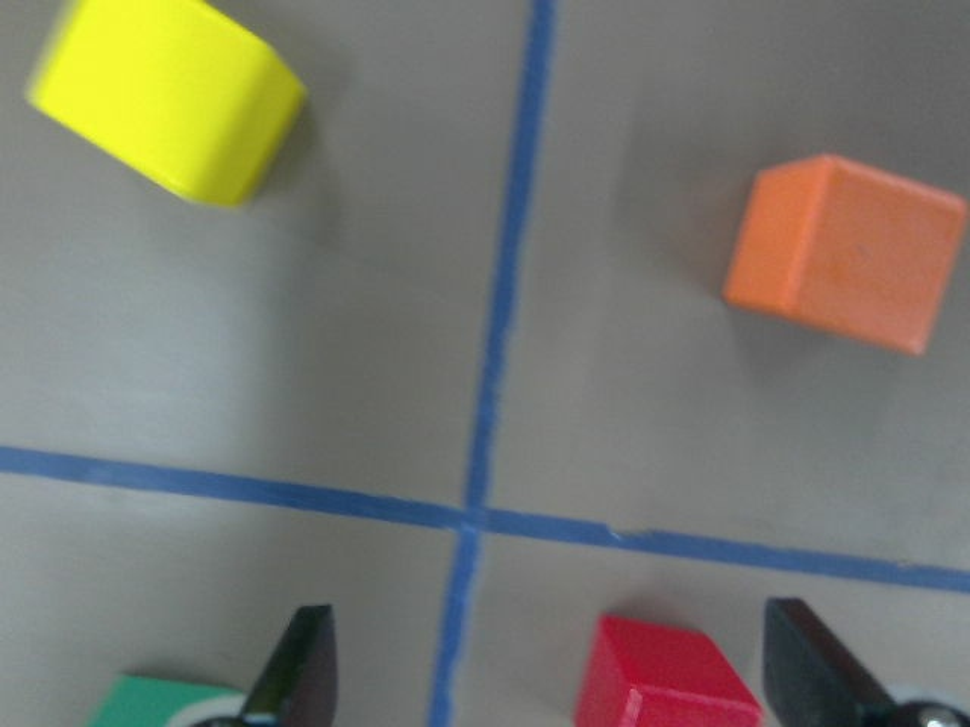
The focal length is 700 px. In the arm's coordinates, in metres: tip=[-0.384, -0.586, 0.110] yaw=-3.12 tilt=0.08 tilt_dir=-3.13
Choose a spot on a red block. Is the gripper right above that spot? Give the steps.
Red block: pixel (655, 674)
Where the gripper would land: (498, 481)
Gap right in the picture ≈ 0.052 m
Gap up in the picture ≈ -0.063 m
Picture right, in the arm's axes = (cos(yaw), sin(yaw)) = (cos(-3.12), sin(-3.12)) = (-1.000, -0.022)
Picture up, in the arm's axes = (-sin(yaw), cos(yaw)) = (0.022, -1.000)
Move = gap right · picture right + gap up · picture up = 0.052 · (-1.000, -0.022) + (-0.063) · (0.022, -1.000) = (-0.053, 0.062) m
New position = tip + move = (-0.384, -0.586) + (-0.053, 0.062) = (-0.437, -0.524) m
Length of the move = √((-0.053)² + 0.062²) = 0.082 m
Lined up (within 0.02 m)? 0.082 ≥ 0.02, so no
